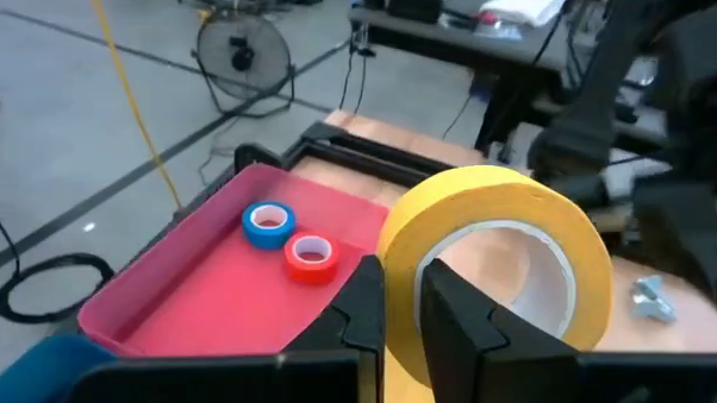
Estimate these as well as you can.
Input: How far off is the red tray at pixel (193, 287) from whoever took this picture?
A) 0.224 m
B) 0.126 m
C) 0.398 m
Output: C
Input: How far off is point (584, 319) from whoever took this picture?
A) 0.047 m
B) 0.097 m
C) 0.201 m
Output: B
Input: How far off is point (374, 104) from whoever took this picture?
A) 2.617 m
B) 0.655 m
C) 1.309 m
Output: A
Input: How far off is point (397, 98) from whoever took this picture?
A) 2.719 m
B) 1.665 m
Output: A
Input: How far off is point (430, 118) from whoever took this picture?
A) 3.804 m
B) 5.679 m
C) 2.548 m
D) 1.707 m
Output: C
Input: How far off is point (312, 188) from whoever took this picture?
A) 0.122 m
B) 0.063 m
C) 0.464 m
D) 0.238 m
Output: C
